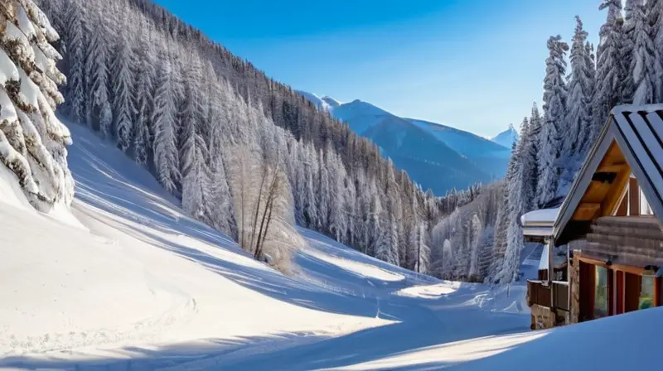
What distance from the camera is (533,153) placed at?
33.8m

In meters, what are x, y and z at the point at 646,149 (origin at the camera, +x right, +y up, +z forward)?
(4.57, 0.52, 7.14)

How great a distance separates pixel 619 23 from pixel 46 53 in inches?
1099

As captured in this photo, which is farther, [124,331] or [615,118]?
[124,331]

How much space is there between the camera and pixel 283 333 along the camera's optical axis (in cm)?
1486

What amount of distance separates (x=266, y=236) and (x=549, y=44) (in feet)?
72.1

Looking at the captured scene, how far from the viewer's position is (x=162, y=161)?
48344 millimetres

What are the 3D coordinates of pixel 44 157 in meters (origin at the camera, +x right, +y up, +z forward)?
(-8.48, 0.82, 14.55)

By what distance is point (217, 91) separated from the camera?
210ft

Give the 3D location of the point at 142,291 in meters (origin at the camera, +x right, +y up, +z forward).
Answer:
(-5.13, -2.89, 13.36)

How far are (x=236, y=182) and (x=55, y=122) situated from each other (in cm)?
1680

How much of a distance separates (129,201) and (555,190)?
87.3 ft

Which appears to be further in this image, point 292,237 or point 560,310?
point 292,237

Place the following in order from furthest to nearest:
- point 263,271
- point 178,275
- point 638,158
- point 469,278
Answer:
point 469,278 → point 263,271 → point 178,275 → point 638,158

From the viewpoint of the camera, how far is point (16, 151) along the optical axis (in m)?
13.7

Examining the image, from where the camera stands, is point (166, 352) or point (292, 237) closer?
point (166, 352)

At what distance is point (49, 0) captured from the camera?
5138cm

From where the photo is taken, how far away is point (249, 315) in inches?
633

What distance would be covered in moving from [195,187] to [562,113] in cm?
2778

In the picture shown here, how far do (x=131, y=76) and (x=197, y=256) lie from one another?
3650 centimetres

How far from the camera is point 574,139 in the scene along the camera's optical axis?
2986 centimetres

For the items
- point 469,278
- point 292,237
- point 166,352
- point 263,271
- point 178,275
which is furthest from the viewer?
point 469,278

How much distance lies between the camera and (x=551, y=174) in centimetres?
2922
